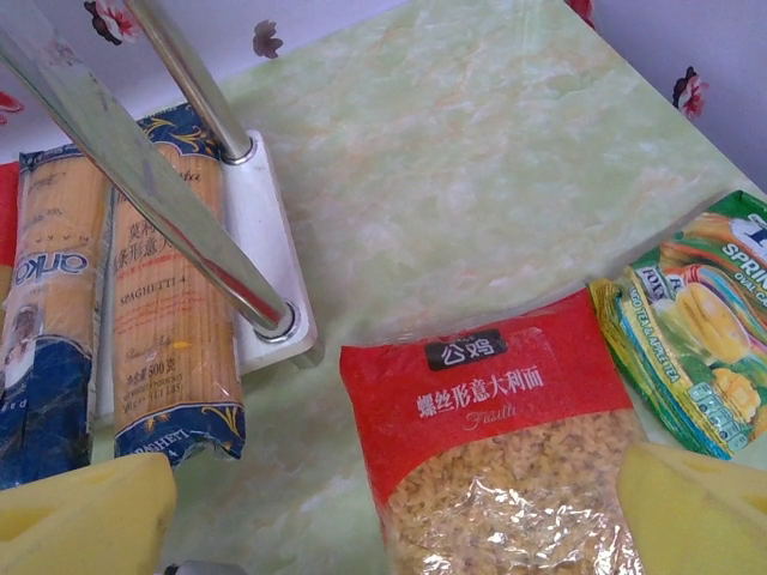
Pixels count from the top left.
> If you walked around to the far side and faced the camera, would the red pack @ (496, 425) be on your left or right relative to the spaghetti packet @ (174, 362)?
Left
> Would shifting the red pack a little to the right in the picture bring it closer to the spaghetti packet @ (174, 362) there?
No
